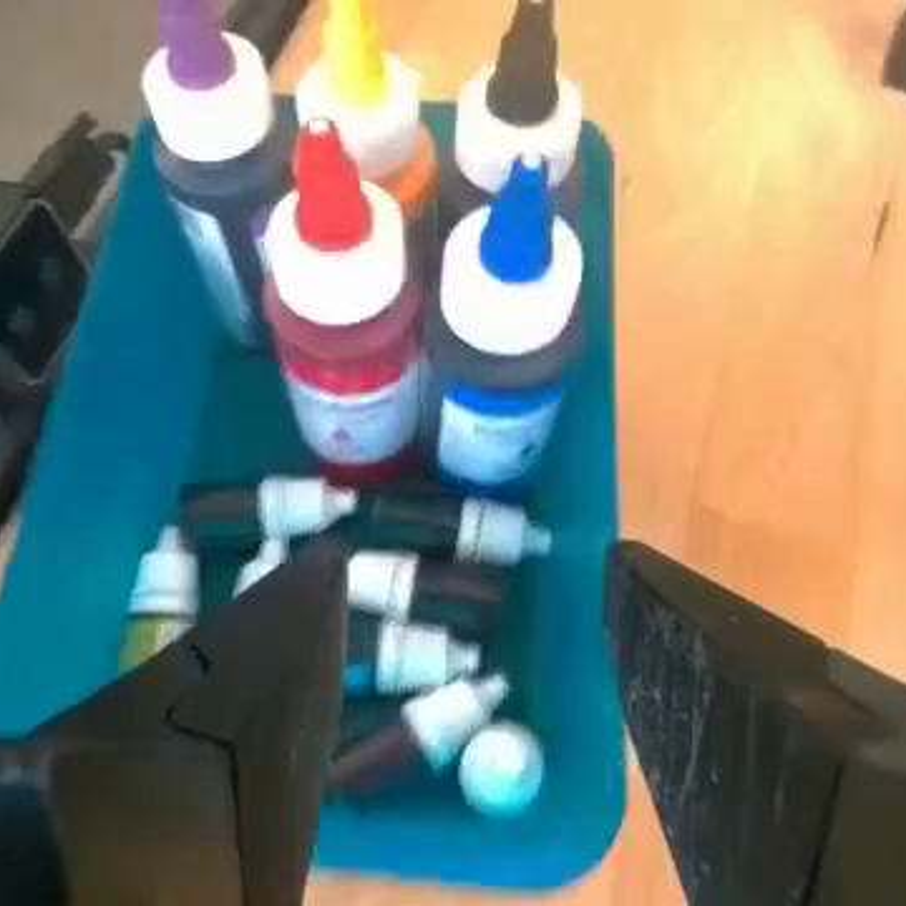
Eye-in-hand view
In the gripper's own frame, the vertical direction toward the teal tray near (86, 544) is down.
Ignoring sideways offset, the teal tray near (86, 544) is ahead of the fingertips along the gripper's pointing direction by 7 cm.
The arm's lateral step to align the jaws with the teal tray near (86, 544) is 8 cm left.
